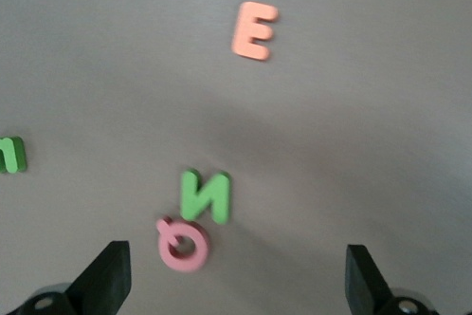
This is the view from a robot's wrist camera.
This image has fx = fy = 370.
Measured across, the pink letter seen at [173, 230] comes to 3.3 cm.
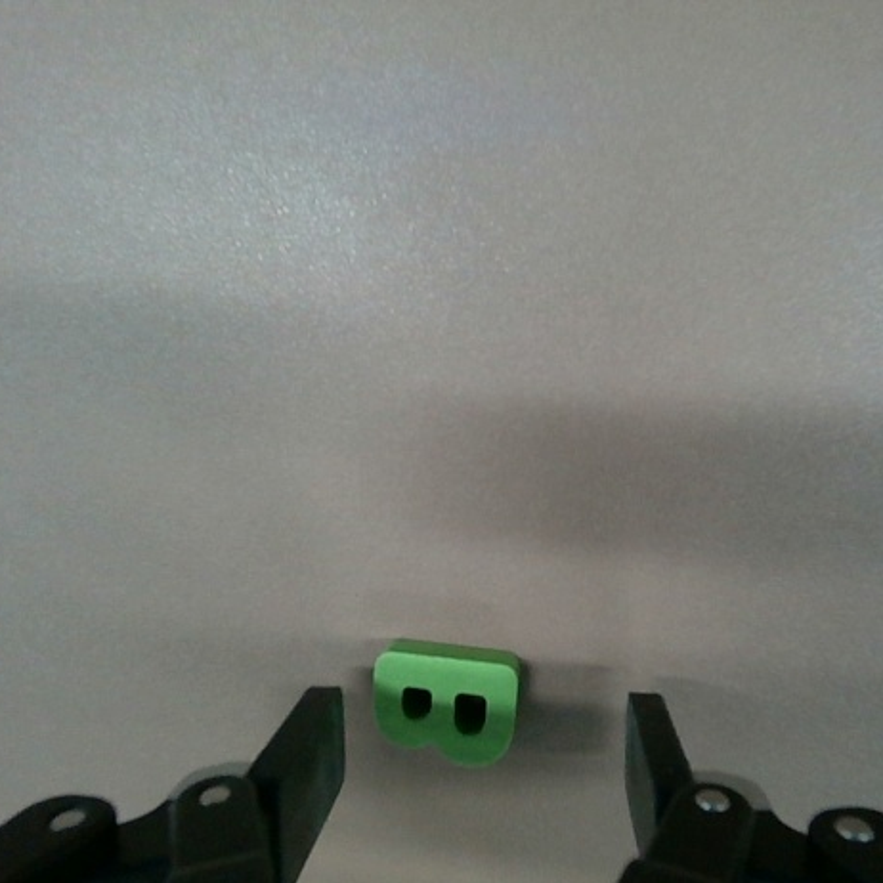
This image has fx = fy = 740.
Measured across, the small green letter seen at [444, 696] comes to 3.1 cm.
